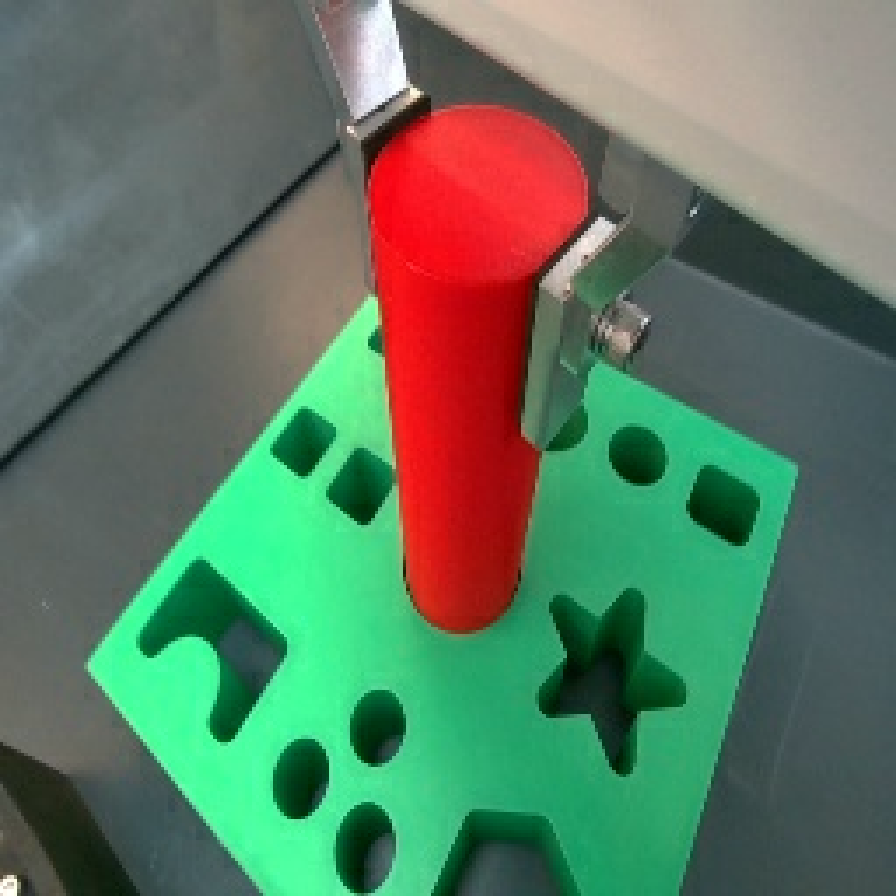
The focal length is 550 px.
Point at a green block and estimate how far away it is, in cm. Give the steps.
Pixel: (299, 628)
Edges: (170, 554), (728, 713)
Apparent size = √((728 − 170)² + (713 − 554)²) = 580 px
Actual size ≈ 24.2 cm
Depth = focal length × actual size ÷ apparent size = 550 × 24.2 ÷ 580 = 22.9 cm
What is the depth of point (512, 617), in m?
0.225
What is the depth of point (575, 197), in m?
0.123
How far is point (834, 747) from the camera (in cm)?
23.6
